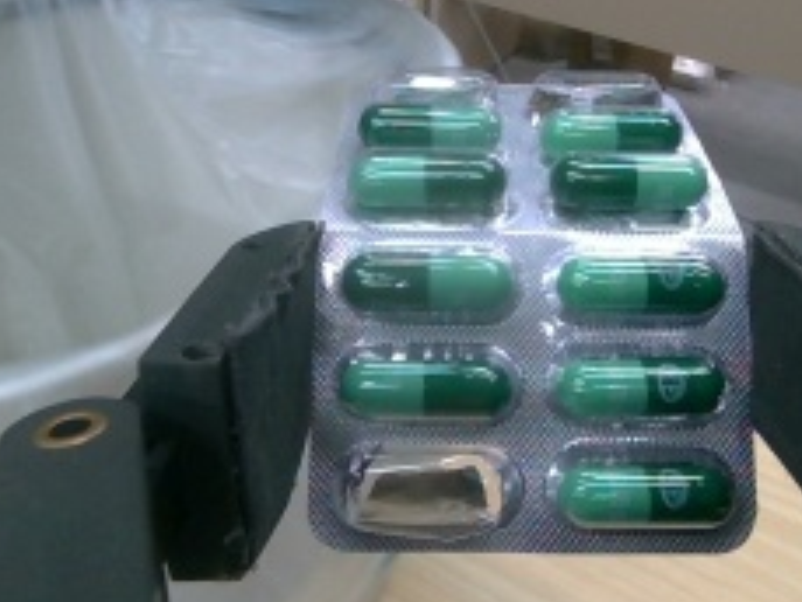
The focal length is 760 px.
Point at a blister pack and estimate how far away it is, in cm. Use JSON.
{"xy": [530, 341], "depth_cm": 9.6}
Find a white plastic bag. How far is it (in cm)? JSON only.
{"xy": [15, 131], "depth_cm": 28.1}
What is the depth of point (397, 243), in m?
0.101
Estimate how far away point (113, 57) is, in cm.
29.1
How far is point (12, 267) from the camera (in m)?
0.292
